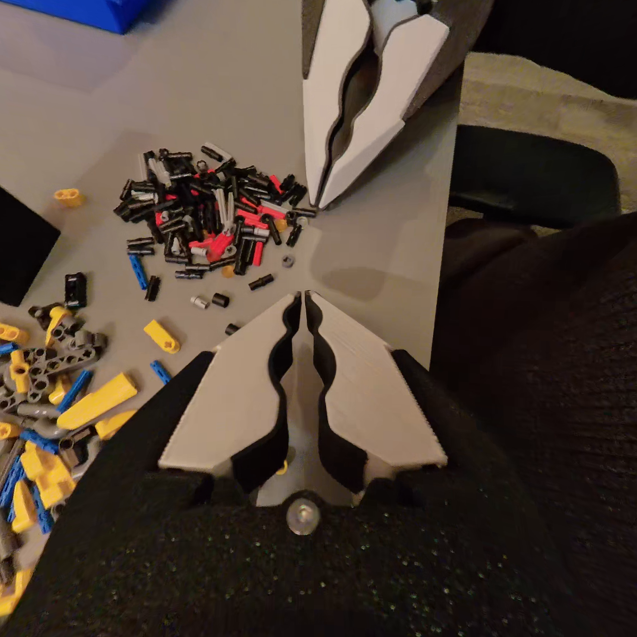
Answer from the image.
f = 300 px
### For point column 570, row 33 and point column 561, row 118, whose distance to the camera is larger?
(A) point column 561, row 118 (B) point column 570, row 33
A

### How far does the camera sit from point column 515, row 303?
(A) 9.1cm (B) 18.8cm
B

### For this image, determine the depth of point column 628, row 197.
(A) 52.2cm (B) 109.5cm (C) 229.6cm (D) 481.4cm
B

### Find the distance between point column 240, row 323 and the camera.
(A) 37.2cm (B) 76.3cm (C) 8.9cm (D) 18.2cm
D

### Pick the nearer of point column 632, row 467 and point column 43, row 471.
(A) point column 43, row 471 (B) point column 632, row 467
B

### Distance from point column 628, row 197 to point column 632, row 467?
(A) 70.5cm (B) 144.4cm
B

